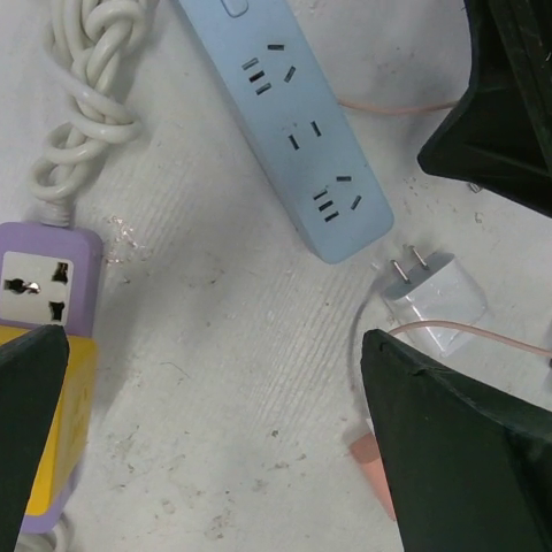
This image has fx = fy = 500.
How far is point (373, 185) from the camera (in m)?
0.251
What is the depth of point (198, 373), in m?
0.285
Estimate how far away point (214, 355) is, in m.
0.285
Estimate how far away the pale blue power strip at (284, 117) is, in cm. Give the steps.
Real span ≈ 4.7 cm
Edges: (247, 136), (332, 93)
Apparent span = √((332 - 247)² + (136 - 93)²) = 95 px
Depth = focal length · real span / apparent span = 500 · 4.7 / 95 = 24.7 cm
